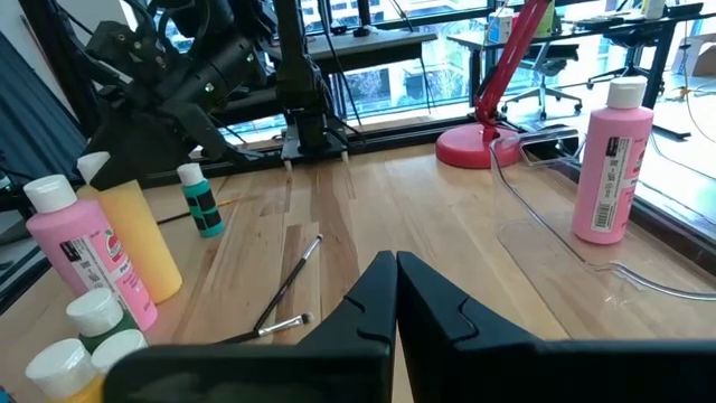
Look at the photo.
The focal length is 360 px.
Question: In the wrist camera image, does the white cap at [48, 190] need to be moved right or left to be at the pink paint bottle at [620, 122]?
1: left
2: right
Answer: 2

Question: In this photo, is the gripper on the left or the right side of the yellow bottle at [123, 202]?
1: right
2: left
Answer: 1

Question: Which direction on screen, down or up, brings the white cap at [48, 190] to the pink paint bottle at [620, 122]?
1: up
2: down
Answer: 1

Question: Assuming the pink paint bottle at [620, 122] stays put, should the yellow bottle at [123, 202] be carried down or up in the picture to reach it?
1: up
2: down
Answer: 1

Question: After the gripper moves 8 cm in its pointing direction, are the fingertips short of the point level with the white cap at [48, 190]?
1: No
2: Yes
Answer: 2

